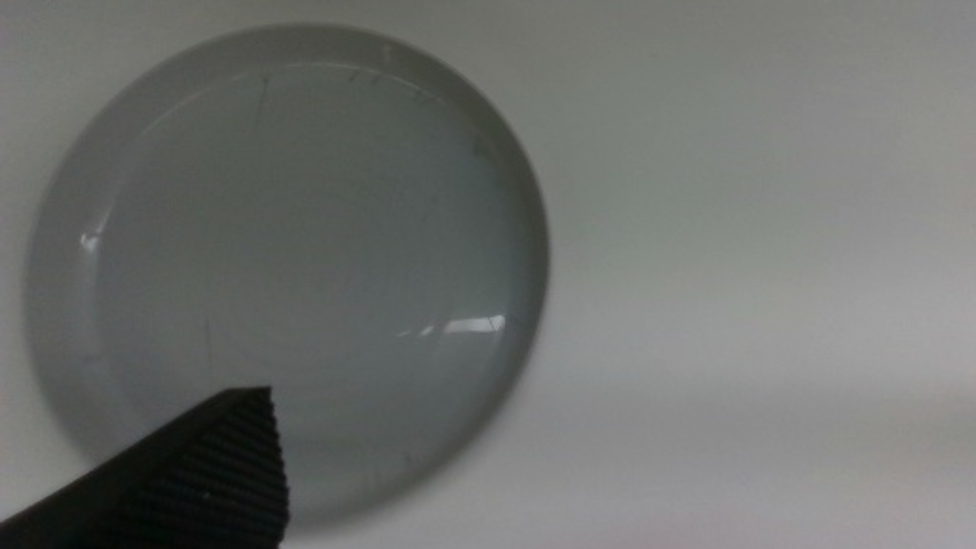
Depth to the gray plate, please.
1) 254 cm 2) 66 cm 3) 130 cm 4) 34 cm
4
